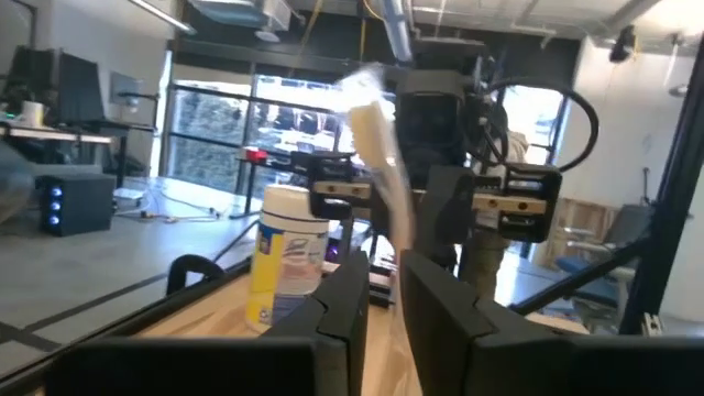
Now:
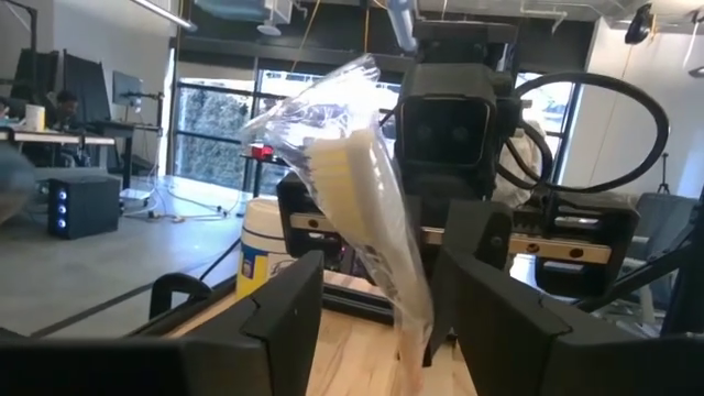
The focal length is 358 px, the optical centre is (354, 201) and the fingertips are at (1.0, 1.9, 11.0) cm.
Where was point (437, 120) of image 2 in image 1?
[423, 111]
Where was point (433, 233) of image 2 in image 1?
[419, 193]
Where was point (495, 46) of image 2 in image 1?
[470, 59]
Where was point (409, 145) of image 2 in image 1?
[403, 130]
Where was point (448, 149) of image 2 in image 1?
[431, 132]
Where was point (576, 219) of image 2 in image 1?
[524, 183]
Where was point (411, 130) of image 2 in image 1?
[405, 118]
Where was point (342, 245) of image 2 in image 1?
[352, 209]
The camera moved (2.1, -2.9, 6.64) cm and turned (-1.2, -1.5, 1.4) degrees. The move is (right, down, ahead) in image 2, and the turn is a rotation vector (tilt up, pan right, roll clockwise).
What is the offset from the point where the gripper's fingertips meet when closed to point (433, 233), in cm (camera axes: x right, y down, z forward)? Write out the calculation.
Match in image 1: (419, 193)
Lens distortion: small
With the camera's turn undone = (419, 193) rotated by (1.2, 1.5, -1.4) degrees = (428, 184)
Disparity in y = 184 − 233 = -49 px
Pixels from centre = 184 − 201 = -17 px
Depth = (focal length × move down − pixels from centre × move ahead) / disparity = (358 × (-2.9) − (-17) × 6.64) / (-49) = (-1038.2 − (-112.88)) / (-49) = -925.32 / (-49) = 18.9 cm
Right of the camera = (x − centre x) × depth / focal length = (433 − 354) × 18.9 / 358 = 4.2 cm
Down from the camera = (y − centre y) × depth / focal length = (233 − 201) × 18.9 / 358 = 1.7 cm
Offset = (right, down, depth) − fingertips = (4.2, 1.7, 18.9) − (1.0, 1.9, 11.0) = (3.2, -0.2, 7.9) cm
Between the fingers? no
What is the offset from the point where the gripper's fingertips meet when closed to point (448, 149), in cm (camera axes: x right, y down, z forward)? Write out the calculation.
Match in image 1: (431, 132)
Lens distortion: small
With the camera's turn undone = (431, 132) rotated by (1.2, 1.5, -1.4) degrees = (439, 122)
Disparity in y = 122 − 149 = -27 px
Pixels from centre = 122 − 201 = -79 px
Depth = (focal length × move down − pixels from centre × move ahead) / disparity = (358 × (-2.9) − (-79) × 6.64) / (-27) = (-1038.2 − (-524.56)) / (-27) = -513.64 / (-27) = 19.0 cm
Right of the camera = (x − centre x) × depth / focal length = (448 − 354) × 19.0 / 358 = 5.0 cm
Down from the camera = (y − centre y) × depth / focal length = (149 − 201) × 19.0 / 358 = -2.8 cm
Offset = (right, down, depth) − fingertips = (5.0, -2.8, 19.0) − (1.0, 1.9, 11.0) = (4.0, -4.7, 8.0) cm
Between the fingers? no
